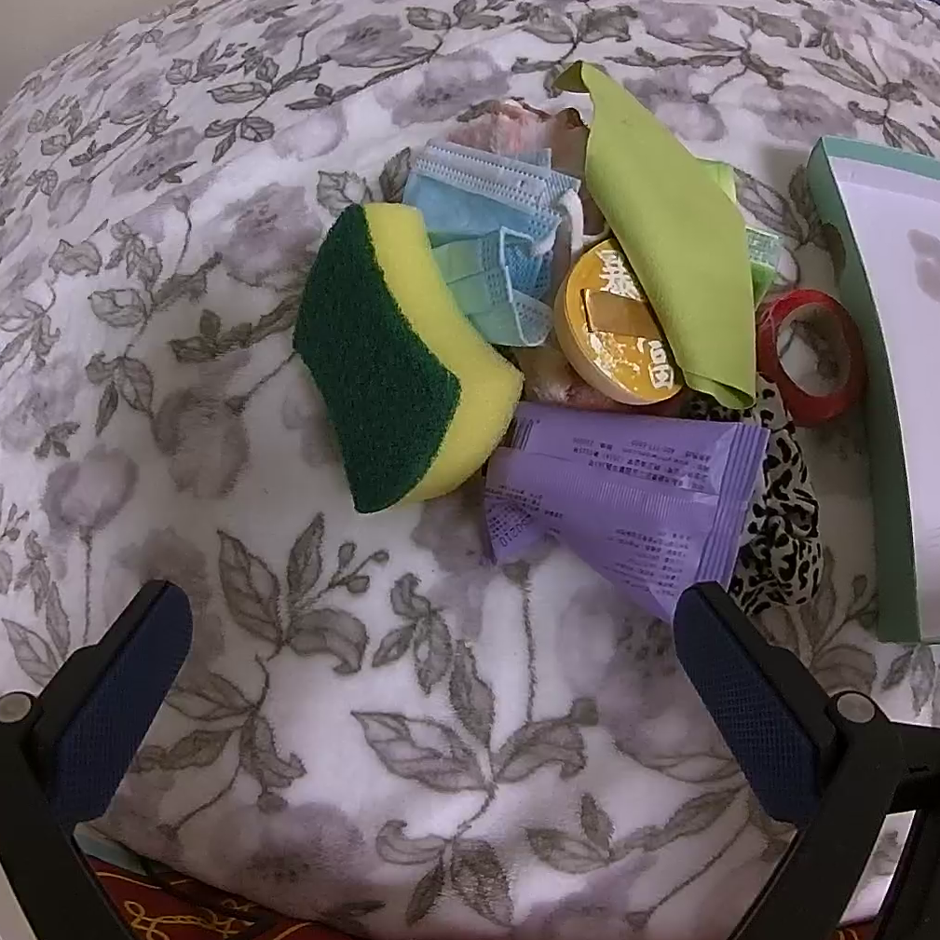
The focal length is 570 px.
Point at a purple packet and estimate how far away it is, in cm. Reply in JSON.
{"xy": [628, 510], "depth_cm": 15.6}
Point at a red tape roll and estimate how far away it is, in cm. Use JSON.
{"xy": [810, 361], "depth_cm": 20.3}
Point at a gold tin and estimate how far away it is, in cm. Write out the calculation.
Pixel: (612, 333)
Opposite edges: (574, 262), (642, 407)
Size in the image = sqrt((642 - 574)^2 + (407 - 262)^2) = 160 px
Actual size ≈ 4.6 cm
Distance from the camera = focal length * actual size / size in the image = 570 * 4.6 / 160 = 16.4 cm
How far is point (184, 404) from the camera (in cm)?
25.6
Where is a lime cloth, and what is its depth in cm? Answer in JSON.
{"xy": [673, 239], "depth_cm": 15.5}
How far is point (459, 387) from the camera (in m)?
0.157
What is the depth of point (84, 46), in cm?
48.0
